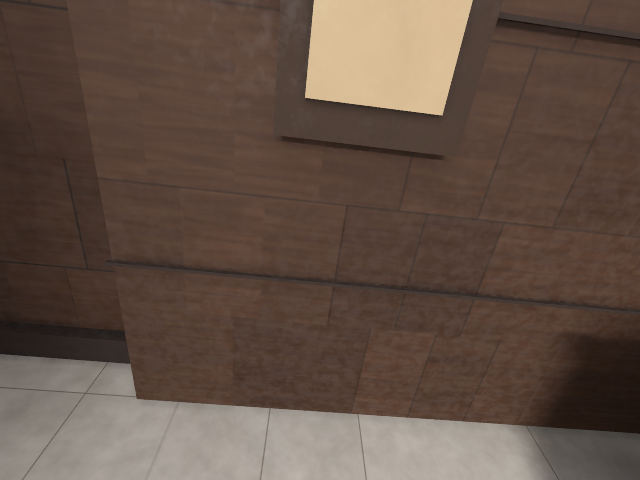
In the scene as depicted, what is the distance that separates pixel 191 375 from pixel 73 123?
1.30 meters

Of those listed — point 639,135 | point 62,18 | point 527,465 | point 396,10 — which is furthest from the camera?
point 527,465

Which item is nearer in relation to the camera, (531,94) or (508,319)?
(531,94)

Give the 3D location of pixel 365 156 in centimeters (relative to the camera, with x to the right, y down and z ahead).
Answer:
(16.6, -30.5, 121.0)

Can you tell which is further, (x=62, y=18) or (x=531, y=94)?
(x=62, y=18)

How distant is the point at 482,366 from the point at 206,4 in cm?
191.1

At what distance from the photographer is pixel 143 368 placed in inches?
65.20

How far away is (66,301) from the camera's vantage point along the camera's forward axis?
6.220 feet

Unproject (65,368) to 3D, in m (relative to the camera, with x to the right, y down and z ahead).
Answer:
(-1.476, 0.745, 1.923)

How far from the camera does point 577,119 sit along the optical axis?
1163mm

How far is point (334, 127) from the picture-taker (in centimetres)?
104.0

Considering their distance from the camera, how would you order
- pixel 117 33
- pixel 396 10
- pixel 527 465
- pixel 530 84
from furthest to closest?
pixel 527 465
pixel 530 84
pixel 117 33
pixel 396 10

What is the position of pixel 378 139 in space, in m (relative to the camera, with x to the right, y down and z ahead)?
(0.187, -0.320, 1.058)

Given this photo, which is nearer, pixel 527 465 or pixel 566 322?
pixel 566 322

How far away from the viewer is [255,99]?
1121 mm

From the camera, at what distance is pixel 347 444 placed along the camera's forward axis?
5.640 ft

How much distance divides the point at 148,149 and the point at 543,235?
1571 mm

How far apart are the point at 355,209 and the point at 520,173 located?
630 millimetres

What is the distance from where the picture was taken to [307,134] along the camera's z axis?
1048 millimetres

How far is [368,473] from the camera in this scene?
1603mm

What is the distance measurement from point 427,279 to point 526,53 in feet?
2.90

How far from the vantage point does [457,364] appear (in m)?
1.67

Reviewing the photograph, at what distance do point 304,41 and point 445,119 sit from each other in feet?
1.58
